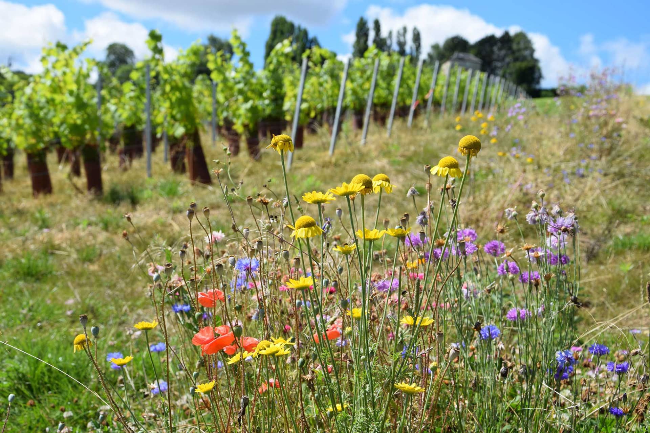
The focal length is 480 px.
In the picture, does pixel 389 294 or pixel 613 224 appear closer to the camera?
pixel 389 294

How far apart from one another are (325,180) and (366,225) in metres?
2.78

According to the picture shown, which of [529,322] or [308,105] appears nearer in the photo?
[529,322]

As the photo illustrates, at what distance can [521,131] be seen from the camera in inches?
288

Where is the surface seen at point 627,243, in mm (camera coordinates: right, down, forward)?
(2330, 205, 3734)

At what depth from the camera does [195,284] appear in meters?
1.29

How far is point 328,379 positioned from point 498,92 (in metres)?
24.2

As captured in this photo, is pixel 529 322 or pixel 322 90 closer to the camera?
pixel 529 322

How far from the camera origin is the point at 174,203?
511cm

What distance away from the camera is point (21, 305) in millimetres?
3191

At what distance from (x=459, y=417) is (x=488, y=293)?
41 centimetres

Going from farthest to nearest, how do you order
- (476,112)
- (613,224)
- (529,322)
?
(476,112) > (613,224) > (529,322)

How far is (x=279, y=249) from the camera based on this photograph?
163cm

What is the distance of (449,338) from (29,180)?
9.95 meters

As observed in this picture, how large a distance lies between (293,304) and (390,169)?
5.20 m

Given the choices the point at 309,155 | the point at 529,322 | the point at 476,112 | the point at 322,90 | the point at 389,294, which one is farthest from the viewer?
the point at 322,90

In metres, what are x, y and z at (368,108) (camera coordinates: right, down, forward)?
(0.82, -2.04, 9.18)

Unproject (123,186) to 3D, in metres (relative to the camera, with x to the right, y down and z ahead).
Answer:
(-2.65, -0.40, 6.39)

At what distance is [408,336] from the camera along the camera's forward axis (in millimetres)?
1227

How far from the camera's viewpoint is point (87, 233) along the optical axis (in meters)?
4.68

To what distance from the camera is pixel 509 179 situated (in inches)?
180

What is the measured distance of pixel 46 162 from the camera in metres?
7.36

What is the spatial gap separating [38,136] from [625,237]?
7475mm
